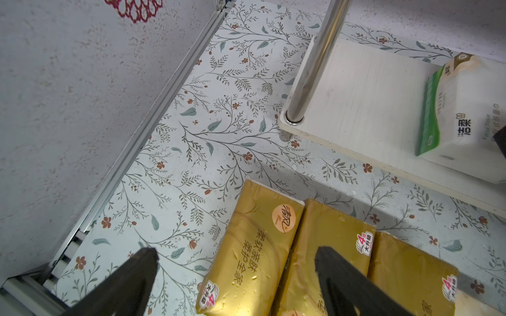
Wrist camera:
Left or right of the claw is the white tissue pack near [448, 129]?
Right
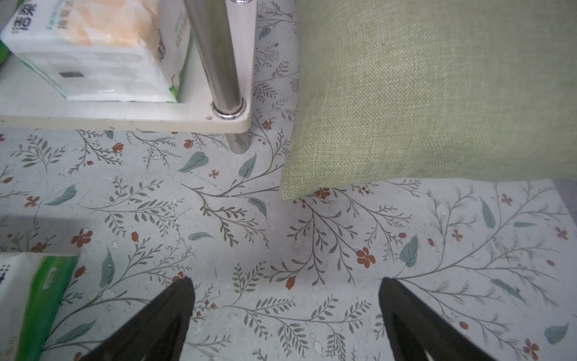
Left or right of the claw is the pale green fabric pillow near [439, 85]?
Right
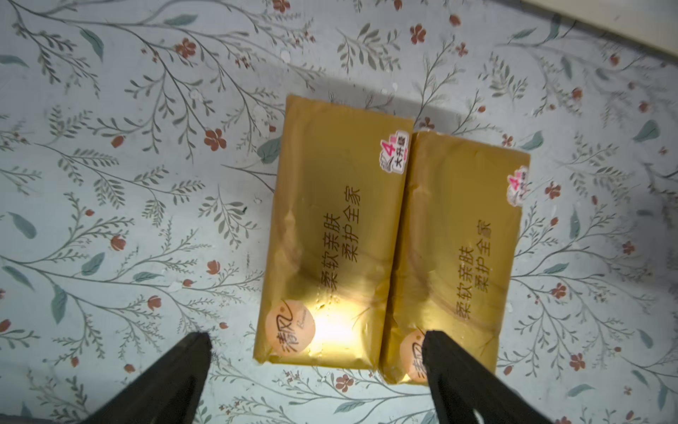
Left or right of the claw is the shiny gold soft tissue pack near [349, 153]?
Right
